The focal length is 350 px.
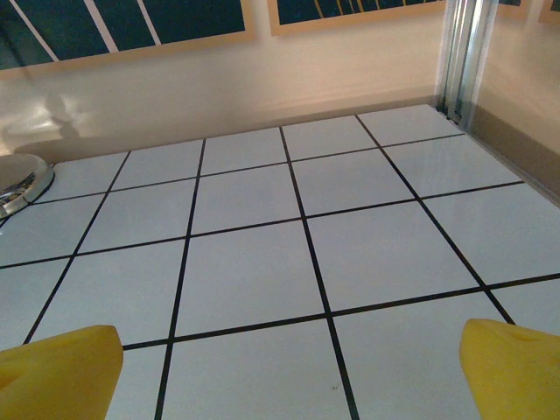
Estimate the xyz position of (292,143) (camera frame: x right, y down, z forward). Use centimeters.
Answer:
(1.5, -8.3, 41.2)

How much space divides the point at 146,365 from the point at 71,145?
392 millimetres

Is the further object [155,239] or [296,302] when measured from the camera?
[155,239]

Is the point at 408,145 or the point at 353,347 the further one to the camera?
the point at 408,145

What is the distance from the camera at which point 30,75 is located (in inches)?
16.80

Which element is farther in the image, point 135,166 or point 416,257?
point 135,166

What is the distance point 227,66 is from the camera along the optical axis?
17.40 inches

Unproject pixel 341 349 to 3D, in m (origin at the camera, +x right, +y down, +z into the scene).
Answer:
(0.036, 0.078, 0.198)

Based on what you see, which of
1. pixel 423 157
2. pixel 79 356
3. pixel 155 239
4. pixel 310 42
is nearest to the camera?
pixel 79 356

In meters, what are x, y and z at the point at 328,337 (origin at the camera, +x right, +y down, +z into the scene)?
(0.029, 0.074, 0.205)

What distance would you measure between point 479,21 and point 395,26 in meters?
0.097

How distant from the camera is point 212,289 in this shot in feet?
0.810

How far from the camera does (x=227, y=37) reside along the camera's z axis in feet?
1.394

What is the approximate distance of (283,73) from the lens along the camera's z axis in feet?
1.486

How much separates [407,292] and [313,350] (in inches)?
2.87

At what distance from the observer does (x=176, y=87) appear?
0.450 meters

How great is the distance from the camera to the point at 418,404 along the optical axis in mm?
170

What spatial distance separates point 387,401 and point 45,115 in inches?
20.18

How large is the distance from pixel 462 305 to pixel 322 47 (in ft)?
1.177

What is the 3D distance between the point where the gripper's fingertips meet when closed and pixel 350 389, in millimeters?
109

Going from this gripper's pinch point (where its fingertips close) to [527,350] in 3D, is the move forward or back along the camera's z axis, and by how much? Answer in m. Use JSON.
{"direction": "back", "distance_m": 0.023}

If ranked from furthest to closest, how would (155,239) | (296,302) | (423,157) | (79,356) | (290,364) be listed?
(423,157) → (155,239) → (296,302) → (290,364) → (79,356)

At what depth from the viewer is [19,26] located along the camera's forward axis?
40.0 centimetres

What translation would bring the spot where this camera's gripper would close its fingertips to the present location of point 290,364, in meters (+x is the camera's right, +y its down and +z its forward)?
(0.004, 0.051, 0.102)

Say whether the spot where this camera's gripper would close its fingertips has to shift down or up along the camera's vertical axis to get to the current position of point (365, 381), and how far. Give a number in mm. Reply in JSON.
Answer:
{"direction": "down", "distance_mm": 55}

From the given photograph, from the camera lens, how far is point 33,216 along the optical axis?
13.97 inches

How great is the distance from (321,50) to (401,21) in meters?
0.106
